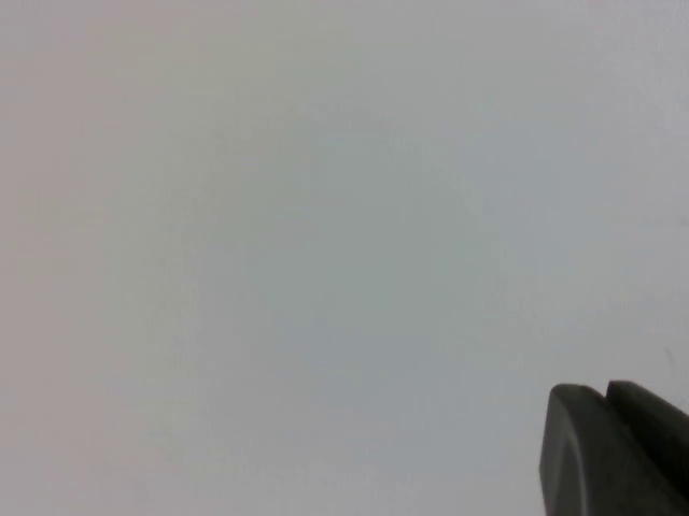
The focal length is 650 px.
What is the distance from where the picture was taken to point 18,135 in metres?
0.54

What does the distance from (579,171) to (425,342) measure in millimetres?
202

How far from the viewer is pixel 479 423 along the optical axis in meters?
0.60

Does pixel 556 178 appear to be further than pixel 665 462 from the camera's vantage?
Yes

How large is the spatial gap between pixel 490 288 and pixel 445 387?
9.9 cm

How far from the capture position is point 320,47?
0.55 m

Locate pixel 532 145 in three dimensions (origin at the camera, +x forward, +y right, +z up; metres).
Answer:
(0.571, 0.160, 0.103)

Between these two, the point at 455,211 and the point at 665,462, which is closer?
the point at 665,462

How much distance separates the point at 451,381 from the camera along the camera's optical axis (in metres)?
0.59

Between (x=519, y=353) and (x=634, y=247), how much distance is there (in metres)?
0.14

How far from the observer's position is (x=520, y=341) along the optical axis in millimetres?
593

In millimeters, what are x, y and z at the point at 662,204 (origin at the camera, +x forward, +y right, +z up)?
(589, 281, 53)

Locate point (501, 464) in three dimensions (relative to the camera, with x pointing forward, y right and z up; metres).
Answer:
(0.608, 0.142, -0.186)

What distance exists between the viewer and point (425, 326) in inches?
22.92

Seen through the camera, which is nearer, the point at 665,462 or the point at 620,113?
the point at 665,462

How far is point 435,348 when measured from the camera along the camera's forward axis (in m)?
0.59

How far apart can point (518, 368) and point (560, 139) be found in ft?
0.68

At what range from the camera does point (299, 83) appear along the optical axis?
549 mm

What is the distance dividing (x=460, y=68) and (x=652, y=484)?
0.52 m

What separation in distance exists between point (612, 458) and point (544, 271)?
0.52m

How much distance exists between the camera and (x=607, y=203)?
0.58 m
